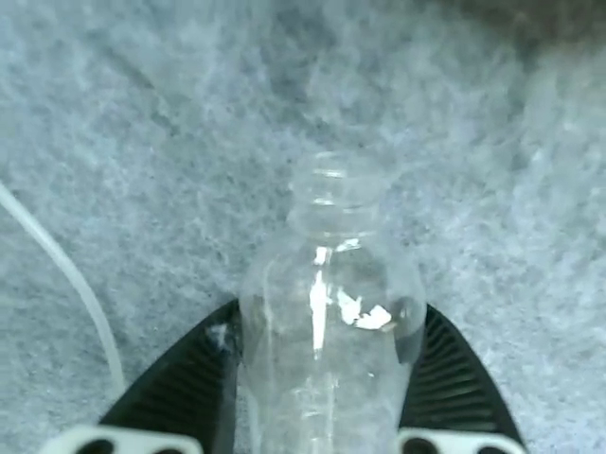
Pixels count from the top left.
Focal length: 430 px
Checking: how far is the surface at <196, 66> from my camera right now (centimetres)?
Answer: 9.0 cm.
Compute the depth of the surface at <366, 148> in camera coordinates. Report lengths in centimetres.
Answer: 9.7 cm.
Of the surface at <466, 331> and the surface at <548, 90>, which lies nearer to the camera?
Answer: The surface at <548, 90>.
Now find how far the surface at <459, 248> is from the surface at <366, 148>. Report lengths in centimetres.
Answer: 3.6 cm.
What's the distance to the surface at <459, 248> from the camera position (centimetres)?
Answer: 10.8 cm.
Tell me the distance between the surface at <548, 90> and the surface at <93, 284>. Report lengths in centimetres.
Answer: 12.3 cm.
